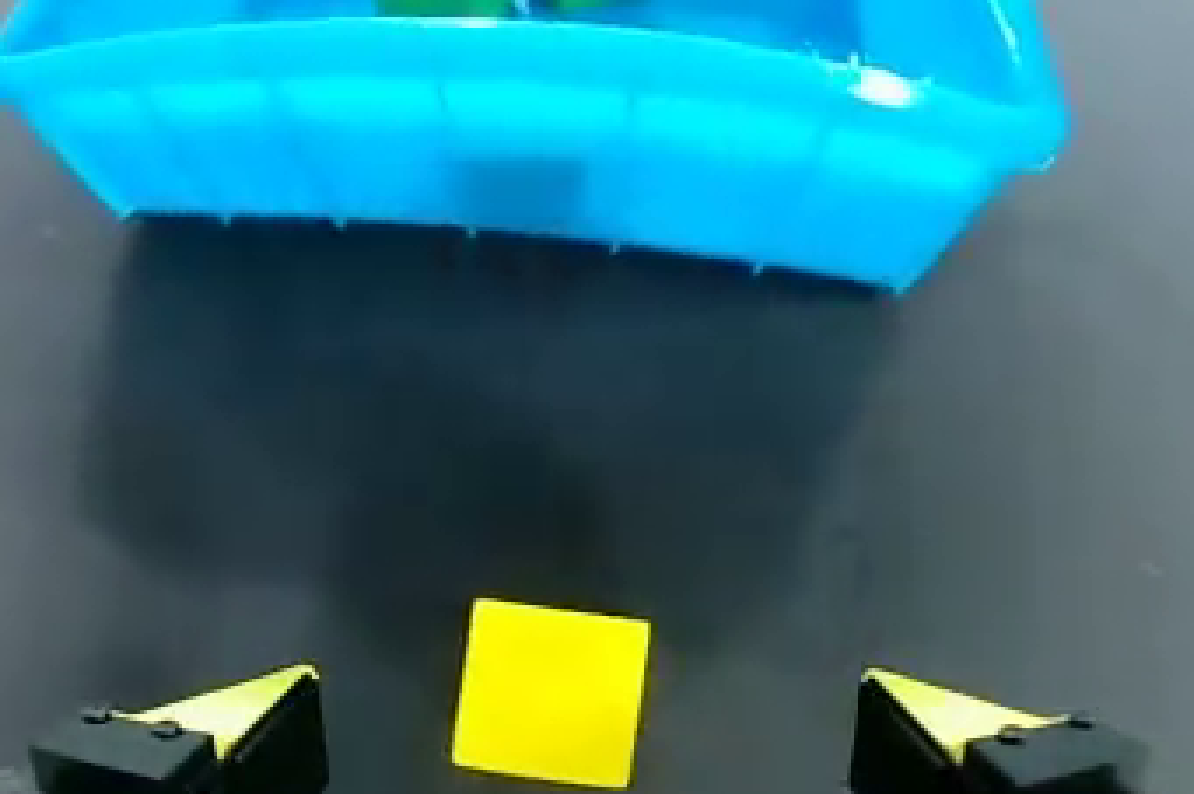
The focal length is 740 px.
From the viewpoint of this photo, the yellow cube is 5 inches away.
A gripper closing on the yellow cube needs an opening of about 1 inch.
